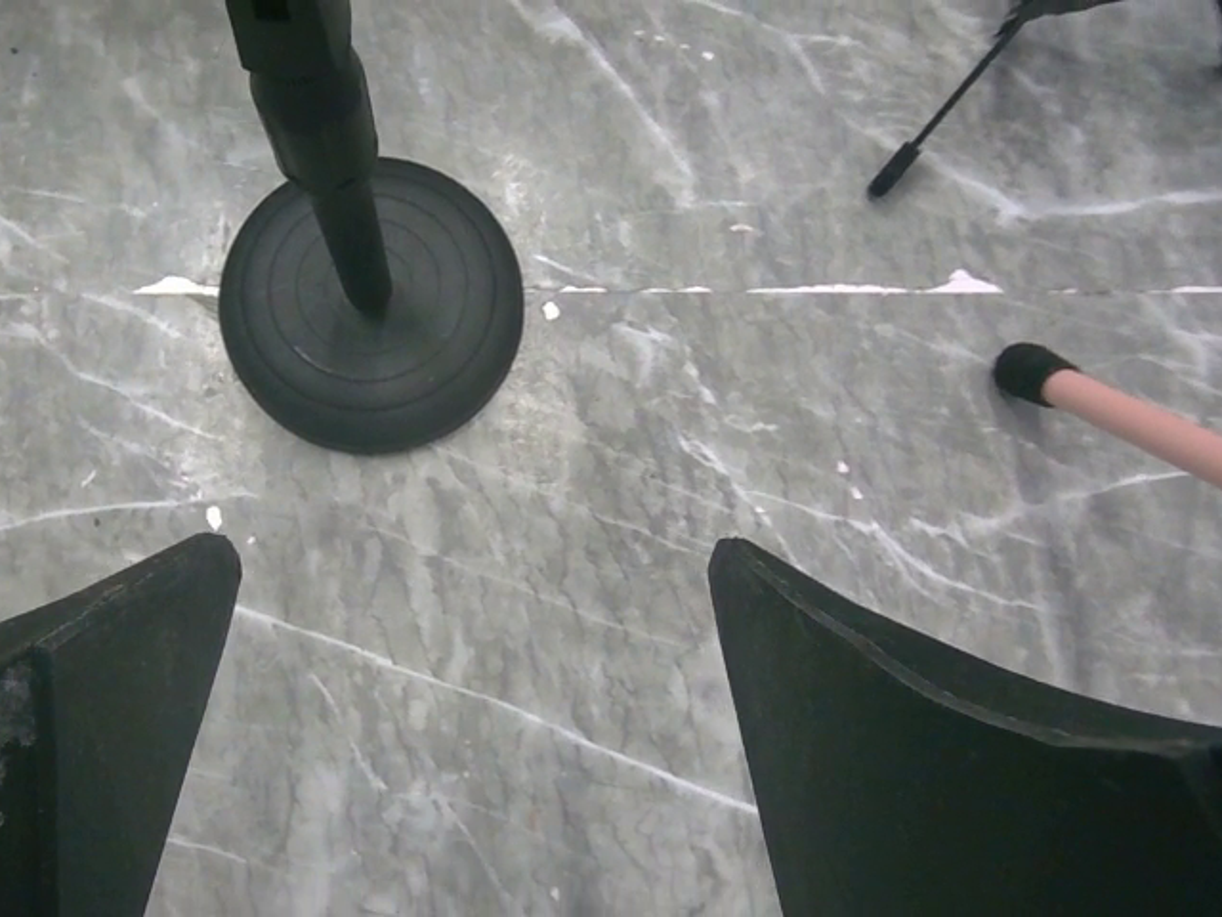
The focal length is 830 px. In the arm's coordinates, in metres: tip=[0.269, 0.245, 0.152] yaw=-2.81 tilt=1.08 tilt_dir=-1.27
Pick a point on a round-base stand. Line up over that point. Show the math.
Round-base stand: pixel (373, 383)
Where the gripper would land: (463, 593)
Gap right in the image ≈ -0.032 m
Gap up in the image ≈ 0.072 m
Image right, in the arm's axes = (cos(yaw), sin(yaw)) = (cos(-2.81), sin(-2.81)) = (-0.946, -0.326)
Image up, in the arm's axes = (-sin(yaw), cos(yaw)) = (0.326, -0.946)
Move = gap right · image right + gap up · image up = -0.032 · (-0.946, -0.326) + 0.072 · (0.326, -0.946) = (0.054, -0.058) m
Target = tip + move = (0.269, 0.245) + (0.054, -0.058) = (0.323, 0.187) m
Distance to move = √(0.054² + (-0.058)²) = 0.079 m
Lined up before the move (within 0.02 m)? 0.079 ≥ 0.02, so no
